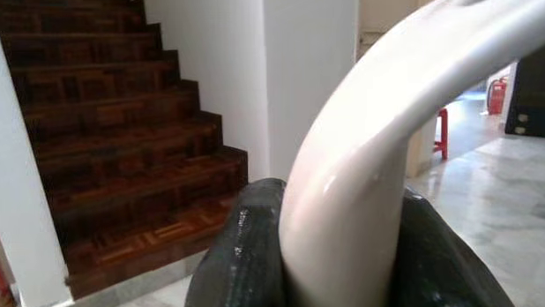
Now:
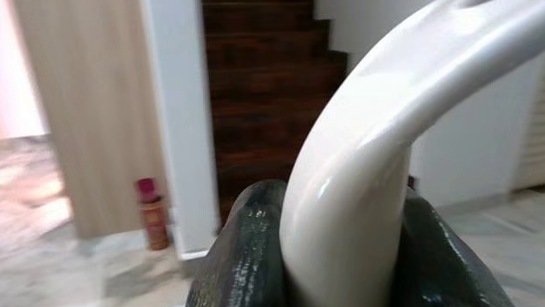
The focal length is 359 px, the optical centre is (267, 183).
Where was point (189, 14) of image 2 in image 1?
out of view
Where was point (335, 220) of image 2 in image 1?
moved
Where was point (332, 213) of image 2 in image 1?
moved
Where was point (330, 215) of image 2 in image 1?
moved
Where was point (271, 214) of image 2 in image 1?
on the gripper
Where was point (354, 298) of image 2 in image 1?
on the gripper
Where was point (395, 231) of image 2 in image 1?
on the gripper
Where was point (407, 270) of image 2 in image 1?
on the gripper
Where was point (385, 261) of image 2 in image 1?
on the gripper
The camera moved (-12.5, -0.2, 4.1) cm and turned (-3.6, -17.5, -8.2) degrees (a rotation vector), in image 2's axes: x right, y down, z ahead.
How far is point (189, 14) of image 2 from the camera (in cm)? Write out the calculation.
In image 1: out of view, so can't triangulate
Depth ≈ 99.7 cm
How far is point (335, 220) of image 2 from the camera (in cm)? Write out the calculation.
In image 1: it moved, so can't triangulate
Depth ≈ 5.4 cm
